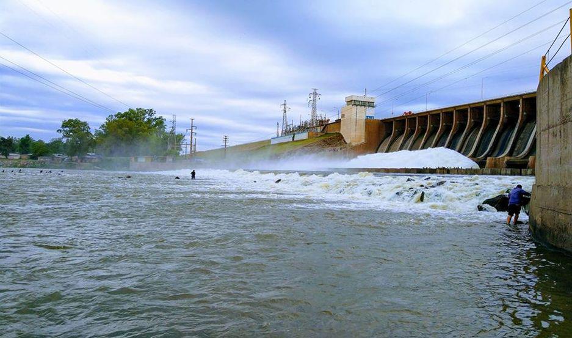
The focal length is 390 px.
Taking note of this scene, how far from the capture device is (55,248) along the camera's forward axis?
6465 mm

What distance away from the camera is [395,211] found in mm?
13242

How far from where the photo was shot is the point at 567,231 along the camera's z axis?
641 centimetres

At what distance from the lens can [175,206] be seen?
45.1ft

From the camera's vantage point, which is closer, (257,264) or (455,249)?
(257,264)

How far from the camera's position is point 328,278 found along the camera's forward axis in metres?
5.21

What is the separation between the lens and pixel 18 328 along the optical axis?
340 centimetres

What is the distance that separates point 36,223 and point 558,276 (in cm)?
1028

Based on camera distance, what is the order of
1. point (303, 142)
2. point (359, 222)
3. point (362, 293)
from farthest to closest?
point (303, 142), point (359, 222), point (362, 293)

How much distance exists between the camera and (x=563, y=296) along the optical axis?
181 inches

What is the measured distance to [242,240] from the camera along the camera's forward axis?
7633mm

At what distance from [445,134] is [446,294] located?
4270 centimetres

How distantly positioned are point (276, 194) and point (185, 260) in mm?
14514

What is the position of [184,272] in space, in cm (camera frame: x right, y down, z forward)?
(-137, 139, 529)

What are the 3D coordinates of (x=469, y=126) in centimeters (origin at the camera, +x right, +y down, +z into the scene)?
(1862, -427, 3969)

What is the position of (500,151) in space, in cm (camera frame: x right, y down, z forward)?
(1879, -150, 3434)

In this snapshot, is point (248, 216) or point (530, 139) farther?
point (530, 139)

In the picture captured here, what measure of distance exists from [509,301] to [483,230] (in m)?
5.67

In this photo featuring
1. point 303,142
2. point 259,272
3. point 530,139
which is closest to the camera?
point 259,272

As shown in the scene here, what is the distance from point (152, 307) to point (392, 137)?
170 feet

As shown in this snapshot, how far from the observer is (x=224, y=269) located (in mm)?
5516

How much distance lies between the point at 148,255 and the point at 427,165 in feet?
107

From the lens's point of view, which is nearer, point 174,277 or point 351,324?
point 351,324
